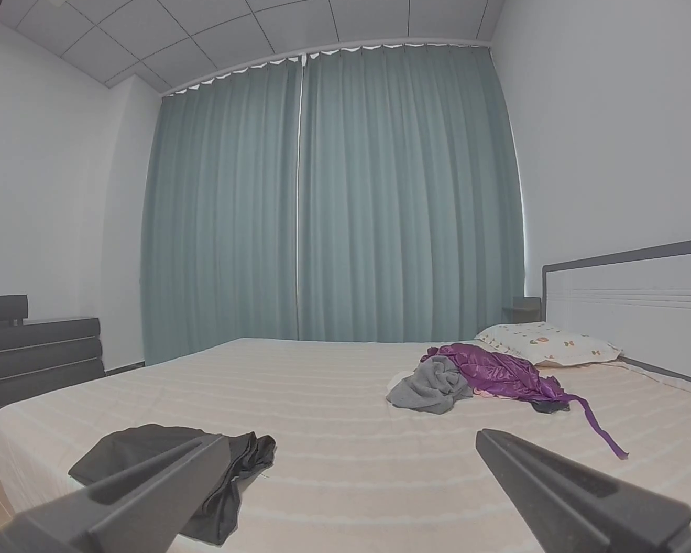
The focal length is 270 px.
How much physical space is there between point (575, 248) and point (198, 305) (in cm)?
269.5

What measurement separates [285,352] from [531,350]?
1.119m

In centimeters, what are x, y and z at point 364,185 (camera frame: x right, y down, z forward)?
(14.4, -67.1, 197.8)

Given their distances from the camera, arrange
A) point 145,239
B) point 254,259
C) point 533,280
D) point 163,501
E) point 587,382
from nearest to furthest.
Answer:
point 163,501, point 587,382, point 533,280, point 254,259, point 145,239

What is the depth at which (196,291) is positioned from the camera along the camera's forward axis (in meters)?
2.166

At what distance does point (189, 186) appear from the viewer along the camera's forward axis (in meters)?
2.250

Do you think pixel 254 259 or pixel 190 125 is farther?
pixel 190 125

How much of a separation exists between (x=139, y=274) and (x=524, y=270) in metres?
3.327

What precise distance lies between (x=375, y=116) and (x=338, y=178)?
1.979ft

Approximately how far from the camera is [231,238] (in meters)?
2.134

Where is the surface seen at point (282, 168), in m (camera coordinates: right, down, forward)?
(-0.498, -0.868, 2.092)

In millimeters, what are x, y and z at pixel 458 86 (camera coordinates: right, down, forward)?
(917, -1578, 1907)

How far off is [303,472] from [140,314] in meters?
2.673

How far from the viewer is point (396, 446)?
1.477ft

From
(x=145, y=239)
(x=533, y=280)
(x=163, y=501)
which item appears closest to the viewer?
(x=163, y=501)

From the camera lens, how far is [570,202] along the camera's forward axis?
3.953ft

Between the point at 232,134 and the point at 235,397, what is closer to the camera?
the point at 235,397

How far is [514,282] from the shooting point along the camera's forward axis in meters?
1.771

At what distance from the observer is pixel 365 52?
2068 mm

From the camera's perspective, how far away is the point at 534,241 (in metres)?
1.625

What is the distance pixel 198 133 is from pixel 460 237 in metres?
2.515

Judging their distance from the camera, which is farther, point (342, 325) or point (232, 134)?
point (232, 134)

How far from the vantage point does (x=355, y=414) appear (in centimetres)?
59.7
